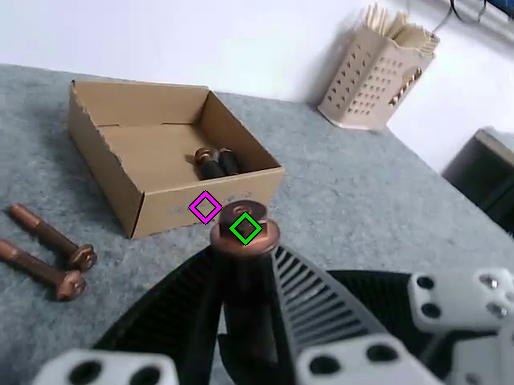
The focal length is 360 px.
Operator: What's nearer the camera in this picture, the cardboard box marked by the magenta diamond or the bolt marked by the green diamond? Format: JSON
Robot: {"value": "bolt"}
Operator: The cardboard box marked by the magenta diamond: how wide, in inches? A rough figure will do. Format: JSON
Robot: {"value_in": 7}
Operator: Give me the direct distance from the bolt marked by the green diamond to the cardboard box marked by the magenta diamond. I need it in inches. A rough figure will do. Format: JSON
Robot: {"value_in": 8}
